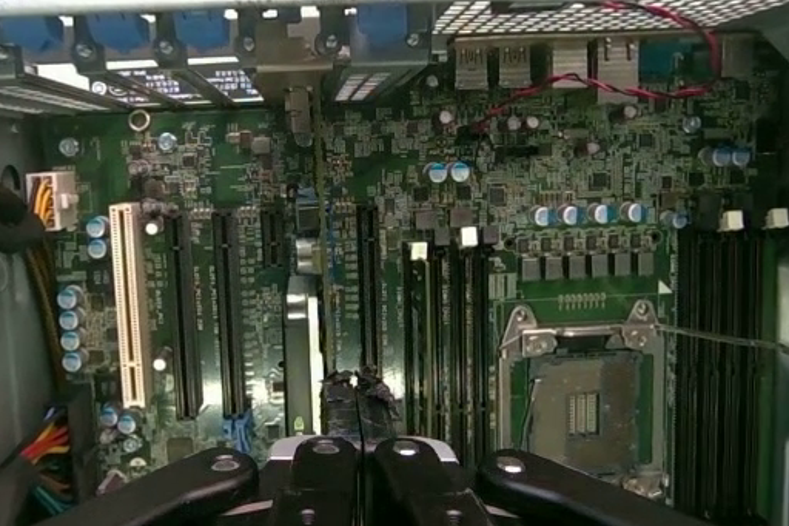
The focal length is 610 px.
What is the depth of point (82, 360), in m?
0.259
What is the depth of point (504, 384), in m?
0.271
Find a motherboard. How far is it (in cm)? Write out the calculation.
Location: (452, 252)
Edge pixels: (57, 275), (680, 281)
Apparent span = sqrt((680 - 57)**2 + (281 - 275)**2) = 623 px
Physical span ~ 27.5 cm
Depth = focal length * physical span / apparent span = 610 * 27.5 / 623 = 26.9 cm
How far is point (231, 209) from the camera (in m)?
0.262
